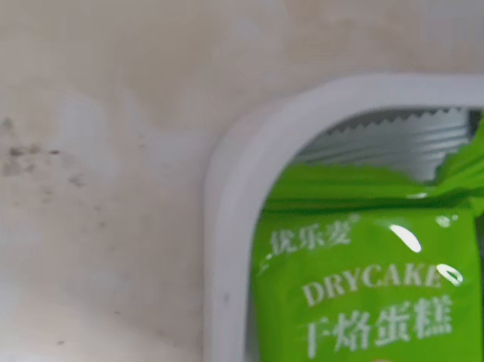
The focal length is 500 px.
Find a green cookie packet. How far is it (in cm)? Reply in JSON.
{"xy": [364, 250], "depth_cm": 9.3}
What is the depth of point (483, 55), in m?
0.123
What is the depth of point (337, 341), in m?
0.094
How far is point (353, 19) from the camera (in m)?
0.119
